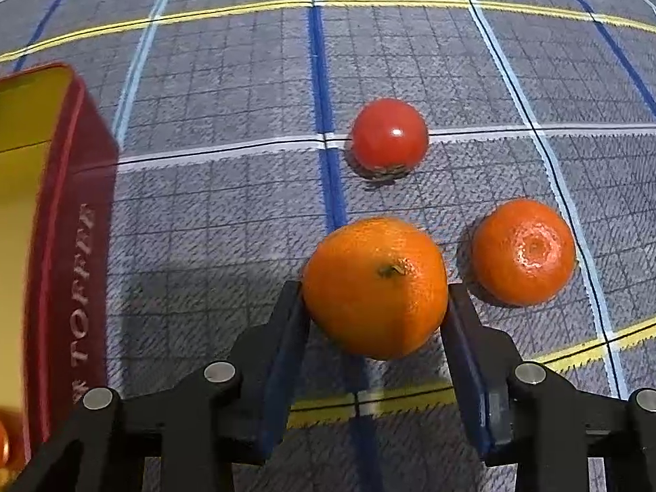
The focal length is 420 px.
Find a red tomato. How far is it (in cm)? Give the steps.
Pixel: (388, 128)
Endpoints: (389, 98), (389, 179)
Size in pixels = 179 - 98 = 81 px
Real size ≈ 3.2 cm
Depth = focal length · real size / size in pixels = 420 · 3.2 / 81 = 16.6 cm
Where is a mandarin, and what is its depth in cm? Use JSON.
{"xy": [376, 275], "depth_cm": 10.0}
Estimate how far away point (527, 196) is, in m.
0.18
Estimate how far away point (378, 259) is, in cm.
10.2
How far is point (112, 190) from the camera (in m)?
0.15
